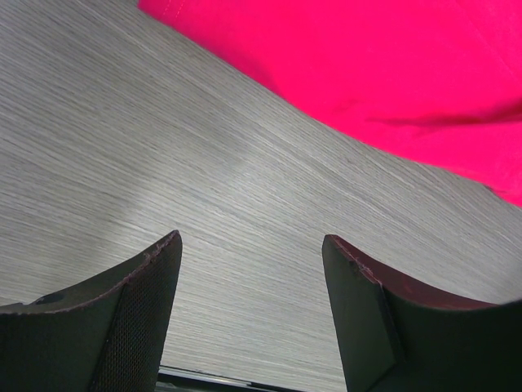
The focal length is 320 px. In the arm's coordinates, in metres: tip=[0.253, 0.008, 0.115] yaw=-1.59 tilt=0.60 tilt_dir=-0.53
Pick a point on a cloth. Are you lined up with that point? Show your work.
Cloth: pixel (418, 77)
Spot straight below the gripper: (211, 175)
Gap right in the image ≈ 0.173 m
Gap up in the image ≈ 0.070 m
Image right, in the arm's axes = (cos(yaw), sin(yaw)) = (cos(-1.59), sin(-1.59)) = (-0.019, -1.000)
Image up, in the arm's axes = (-sin(yaw), cos(yaw)) = (1.000, -0.019)
Move = gap right × image right + gap up × image up = 0.173 × (-0.019, -1.000) + 0.070 × (1.000, -0.019) = (0.067, -0.174) m
Goal = tip + move = (0.253, 0.008) + (0.067, -0.174) = (0.320, -0.166) m
Length of the move = √(0.067² + (-0.174)²) = 0.186 m
Lined up (within 0.02 m)? 0.186 ≥ 0.02, so no
